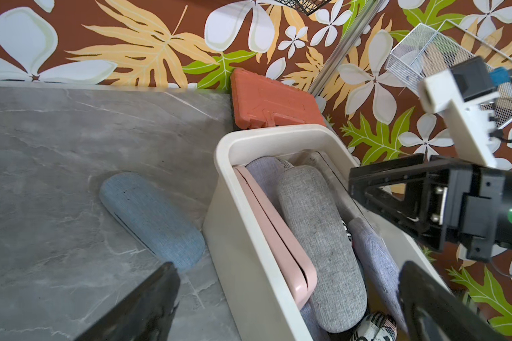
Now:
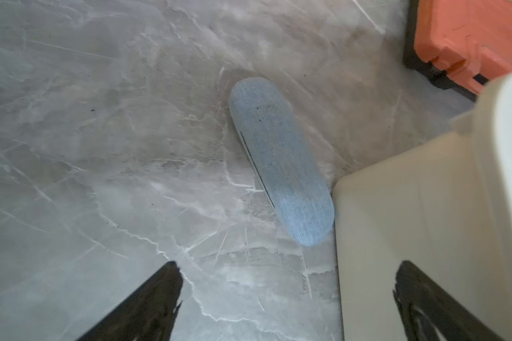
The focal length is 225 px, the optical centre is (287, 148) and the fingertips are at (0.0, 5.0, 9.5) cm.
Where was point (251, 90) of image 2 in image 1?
[117, 182]
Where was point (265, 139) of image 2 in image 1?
[135, 209]
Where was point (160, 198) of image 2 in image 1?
[47, 290]
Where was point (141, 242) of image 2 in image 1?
[34, 332]
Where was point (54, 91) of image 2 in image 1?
out of view
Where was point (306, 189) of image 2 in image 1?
[176, 231]
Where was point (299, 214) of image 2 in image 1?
[174, 248]
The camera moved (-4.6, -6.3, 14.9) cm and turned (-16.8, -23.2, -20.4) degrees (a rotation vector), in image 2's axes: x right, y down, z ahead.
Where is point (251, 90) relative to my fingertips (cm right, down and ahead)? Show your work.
Match in image 1: (117, 182)
Lens distortion: small
Corrected for the turn = (117, 182) rotated by (16.8, 23.2, 20.4) degrees = (237, 78)
Shift in x = 237 - 251 = -14 px
Pixels from centre = 237 - 287 = -50 px
Depth = (focal length × move right - pixels from centre × move ahead) / shift = (225 × (-4.6) - (-50) × 14.9) / (-14) = (-1035 - (-745)) / (-14) = -290 / (-14) = 20.7 cm
Right of the camera ≈ -3.3 cm
Down from the camera ≈ -5.0 cm
Offset = (right, down, depth) - fingertips = (-3.3, -5.0, 20.7) - (0.0, 5.0, 9.5) = (-3.3, -10.0, 11.2) cm
Between the fingers? no
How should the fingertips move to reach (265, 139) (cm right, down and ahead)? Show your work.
Match in image 1: (135, 209)
Lens distortion: small, but non-square pixels can throw off triangulation
Depth ≈ 20.6 cm
Right of the camera = (x - centre x) × depth / focal length = (265 - 287) × 20.6 / 225 = -2.0 cm
Down from the camera = (y - centre y) × depth / focal length = (139 - 148) × 20.6 / 225 = -0.8 cm
Offset = (right, down, depth) - fingertips = (-2.0, -0.8, 20.6) - (0.0, 5.0, 9.5) = (-2.0, -5.8, 11.1) cm
Between the fingers? no
